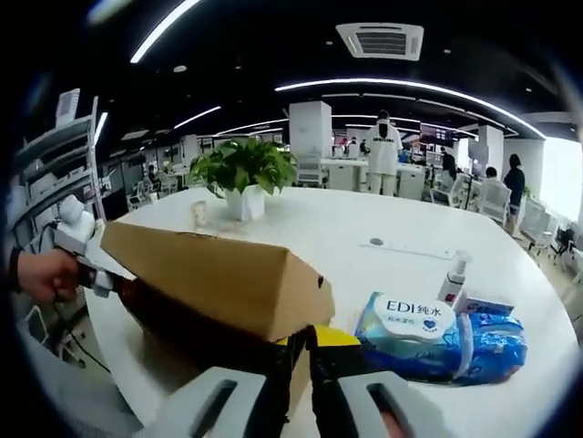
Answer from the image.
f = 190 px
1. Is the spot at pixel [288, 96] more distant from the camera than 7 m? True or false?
False
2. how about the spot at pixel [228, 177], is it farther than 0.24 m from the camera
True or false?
True
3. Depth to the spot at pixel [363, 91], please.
Looks like 3.84 m.
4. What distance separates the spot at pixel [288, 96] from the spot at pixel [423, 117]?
Close to 4.17 m.
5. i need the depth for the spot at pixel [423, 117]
The spot at pixel [423, 117] sits about 4.29 m away.
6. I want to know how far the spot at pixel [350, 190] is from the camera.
I'd estimate 3.09 m.
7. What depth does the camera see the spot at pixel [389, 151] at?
2.27 m from the camera.
